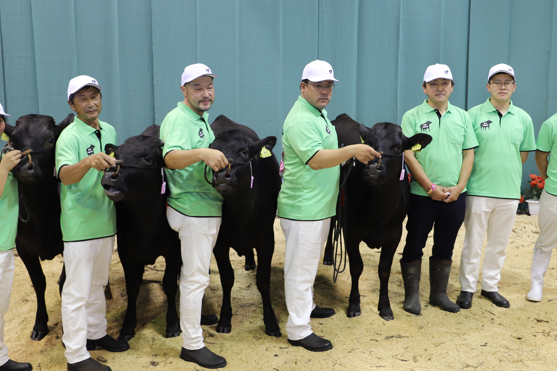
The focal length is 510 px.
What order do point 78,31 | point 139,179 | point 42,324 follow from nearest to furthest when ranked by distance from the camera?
point 139,179 → point 42,324 → point 78,31

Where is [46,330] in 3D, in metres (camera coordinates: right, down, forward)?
(-1.71, 1.07, 3.79)

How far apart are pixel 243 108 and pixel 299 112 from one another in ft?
13.0

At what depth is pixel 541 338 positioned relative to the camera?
12.2 ft

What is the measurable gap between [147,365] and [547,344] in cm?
276

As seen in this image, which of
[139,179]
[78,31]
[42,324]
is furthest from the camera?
[78,31]

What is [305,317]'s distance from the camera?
3556 millimetres

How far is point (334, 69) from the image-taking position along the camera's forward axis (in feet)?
23.8

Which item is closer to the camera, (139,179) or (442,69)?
(139,179)

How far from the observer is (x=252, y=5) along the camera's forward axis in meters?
6.96

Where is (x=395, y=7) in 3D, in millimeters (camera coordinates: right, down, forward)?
(1673, -2546, 7192)

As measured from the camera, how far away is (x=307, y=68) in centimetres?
336

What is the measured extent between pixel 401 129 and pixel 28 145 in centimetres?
258

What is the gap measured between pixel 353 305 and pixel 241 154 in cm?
168

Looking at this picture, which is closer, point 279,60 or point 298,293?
point 298,293

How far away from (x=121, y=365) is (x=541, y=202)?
3.51 meters

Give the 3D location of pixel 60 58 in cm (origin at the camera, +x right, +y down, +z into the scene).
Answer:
(-284, -166, 659)

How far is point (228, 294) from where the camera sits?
3882 millimetres

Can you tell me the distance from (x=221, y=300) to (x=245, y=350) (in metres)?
0.90

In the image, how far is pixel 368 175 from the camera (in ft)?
11.3

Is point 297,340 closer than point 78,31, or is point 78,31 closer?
point 297,340

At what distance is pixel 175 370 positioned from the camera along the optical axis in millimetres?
3287

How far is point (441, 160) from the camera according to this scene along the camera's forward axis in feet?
12.6
